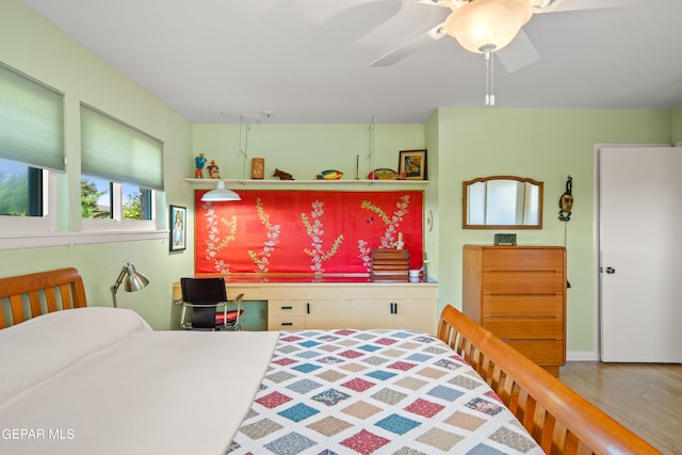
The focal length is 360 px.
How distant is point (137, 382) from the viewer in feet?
4.45

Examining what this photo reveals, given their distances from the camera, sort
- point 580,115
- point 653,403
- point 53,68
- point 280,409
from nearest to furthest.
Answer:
1. point 280,409
2. point 53,68
3. point 653,403
4. point 580,115

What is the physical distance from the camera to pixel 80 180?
2.21 meters

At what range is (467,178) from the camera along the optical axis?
3.43 meters

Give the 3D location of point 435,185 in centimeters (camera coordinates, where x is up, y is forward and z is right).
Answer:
(40, 353, 91)

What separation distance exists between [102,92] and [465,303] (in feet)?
10.8

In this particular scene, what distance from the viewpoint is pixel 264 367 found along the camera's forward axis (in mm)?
1552

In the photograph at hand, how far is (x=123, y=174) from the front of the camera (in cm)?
262

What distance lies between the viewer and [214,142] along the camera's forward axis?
3916 mm

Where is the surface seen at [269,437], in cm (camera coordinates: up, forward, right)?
(-61, 106, -21)

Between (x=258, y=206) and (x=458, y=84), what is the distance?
227 centimetres

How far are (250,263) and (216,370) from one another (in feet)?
8.08

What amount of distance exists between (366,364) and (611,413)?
2040 mm

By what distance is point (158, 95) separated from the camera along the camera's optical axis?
3.03m

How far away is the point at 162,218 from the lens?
3.27 m

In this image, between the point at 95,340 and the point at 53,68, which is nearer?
the point at 95,340

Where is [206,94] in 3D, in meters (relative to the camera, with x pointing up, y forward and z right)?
(1.10, 3.02, -1.11)

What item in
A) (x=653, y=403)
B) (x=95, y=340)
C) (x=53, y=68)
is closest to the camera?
(x=95, y=340)

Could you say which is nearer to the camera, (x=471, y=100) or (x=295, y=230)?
(x=471, y=100)

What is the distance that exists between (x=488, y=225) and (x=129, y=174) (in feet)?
10.0

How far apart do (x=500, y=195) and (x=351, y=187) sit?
1477 millimetres

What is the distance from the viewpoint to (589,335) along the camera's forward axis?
3430 mm

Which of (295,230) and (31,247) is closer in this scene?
(31,247)
